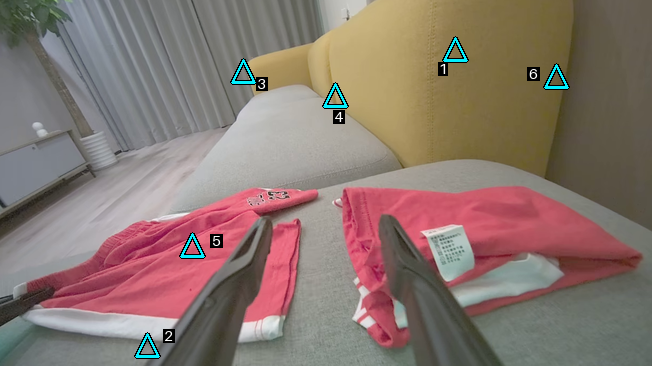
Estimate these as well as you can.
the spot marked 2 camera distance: 20 centimeters
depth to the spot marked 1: 46 centimeters
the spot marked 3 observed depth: 331 centimeters
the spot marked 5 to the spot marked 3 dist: 346 centimeters
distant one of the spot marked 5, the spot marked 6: the spot marked 6
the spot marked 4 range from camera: 149 centimeters
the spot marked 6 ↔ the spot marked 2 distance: 73 centimeters
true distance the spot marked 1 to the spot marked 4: 107 centimeters
